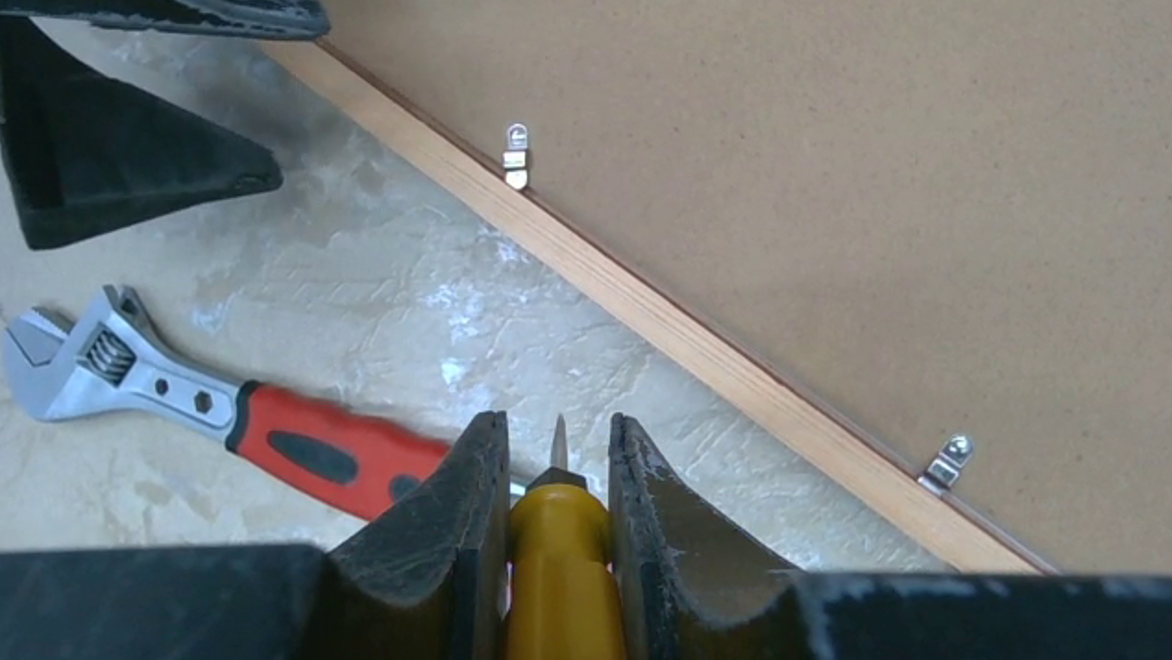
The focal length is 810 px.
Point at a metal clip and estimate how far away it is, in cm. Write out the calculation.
Location: (943, 470)
Edges: (929, 489), (967, 438)
Size in the image = sqrt((967 - 929)^2 + (489 - 438)^2) = 64 px
Actual size: about 1.9 cm
Distance = focal length * actual size / size in the image = 810 * 1.9 / 64 = 24.0 cm
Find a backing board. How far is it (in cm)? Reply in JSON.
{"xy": [921, 87], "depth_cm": 24.2}
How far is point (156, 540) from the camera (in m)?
0.333
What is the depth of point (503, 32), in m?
0.282
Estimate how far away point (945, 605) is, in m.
0.034
